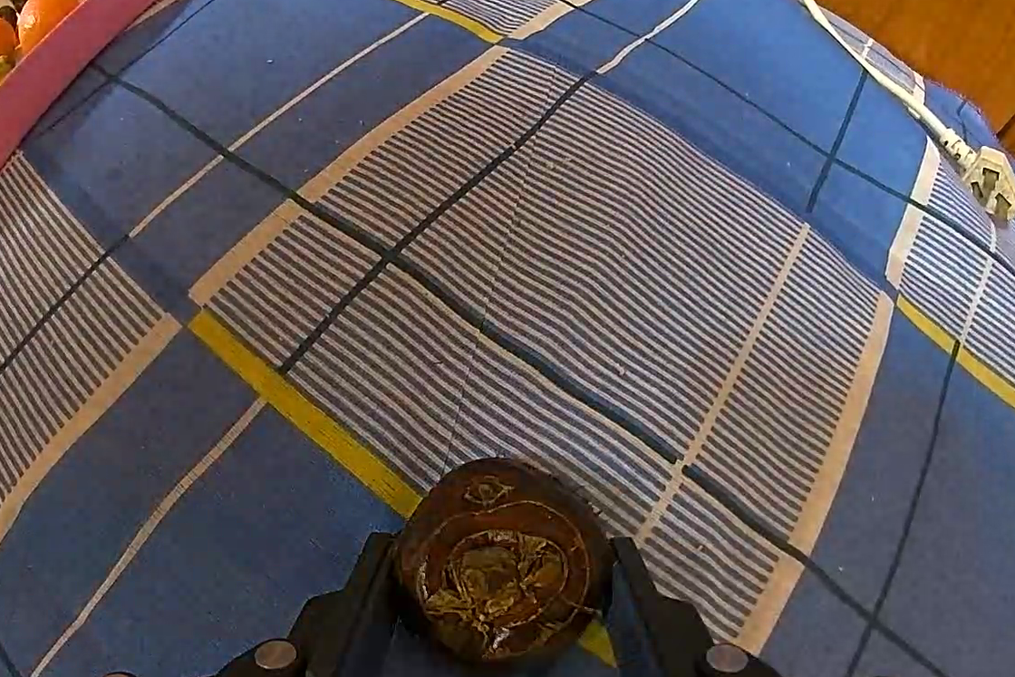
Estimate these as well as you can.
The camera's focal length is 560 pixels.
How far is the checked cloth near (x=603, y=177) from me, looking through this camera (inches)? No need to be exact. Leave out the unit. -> 7
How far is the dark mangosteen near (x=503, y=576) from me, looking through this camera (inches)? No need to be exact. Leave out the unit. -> 4
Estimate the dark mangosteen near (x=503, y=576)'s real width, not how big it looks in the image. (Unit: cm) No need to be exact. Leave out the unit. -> 4
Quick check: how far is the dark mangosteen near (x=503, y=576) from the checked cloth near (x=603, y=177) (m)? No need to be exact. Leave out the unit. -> 0.13
